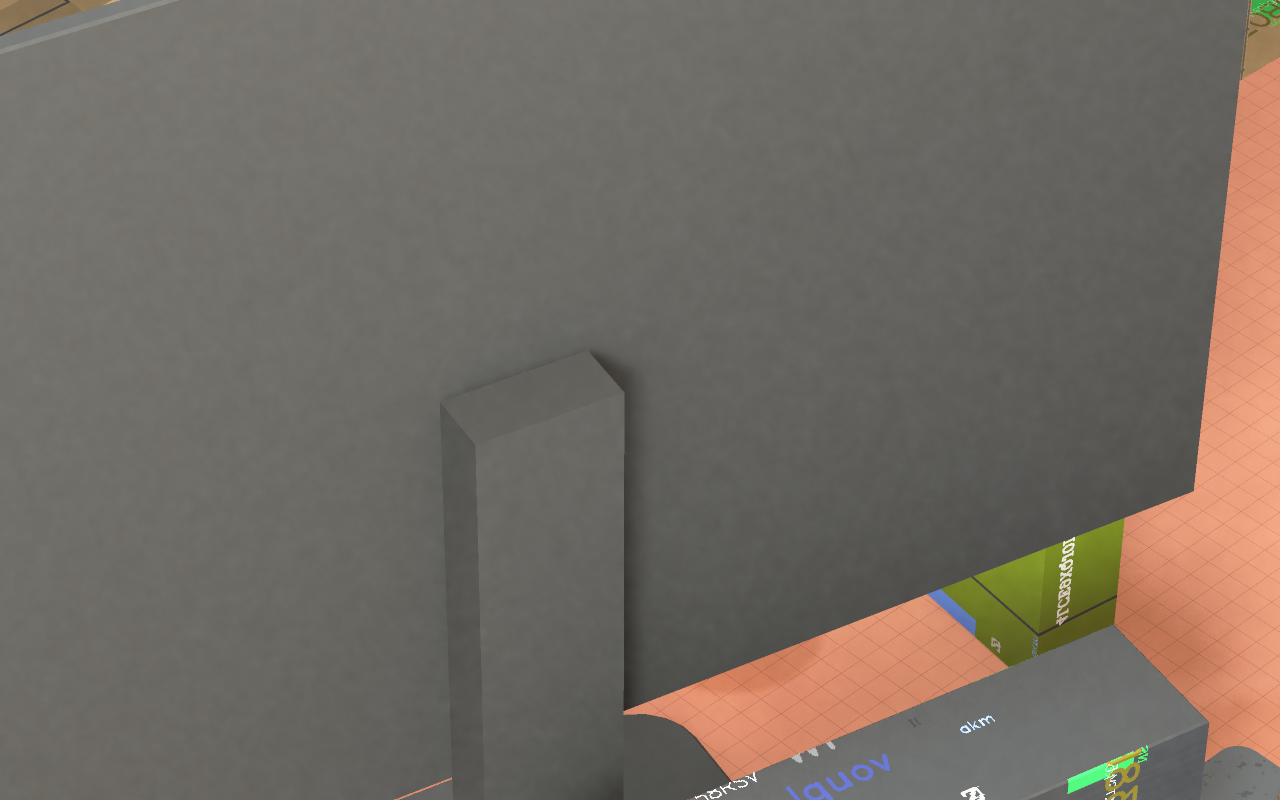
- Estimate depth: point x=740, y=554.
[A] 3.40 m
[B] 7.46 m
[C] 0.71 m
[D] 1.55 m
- D
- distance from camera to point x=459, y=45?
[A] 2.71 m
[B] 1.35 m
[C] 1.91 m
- B
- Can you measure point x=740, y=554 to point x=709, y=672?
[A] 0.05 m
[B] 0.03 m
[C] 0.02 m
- A
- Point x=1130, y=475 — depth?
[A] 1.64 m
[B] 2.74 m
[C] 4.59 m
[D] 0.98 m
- A
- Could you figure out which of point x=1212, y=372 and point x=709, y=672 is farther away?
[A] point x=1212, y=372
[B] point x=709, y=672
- A
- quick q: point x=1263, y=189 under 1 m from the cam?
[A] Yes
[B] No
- B
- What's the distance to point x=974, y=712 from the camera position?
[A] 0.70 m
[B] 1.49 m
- B
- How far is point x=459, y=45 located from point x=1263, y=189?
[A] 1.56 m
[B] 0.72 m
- B
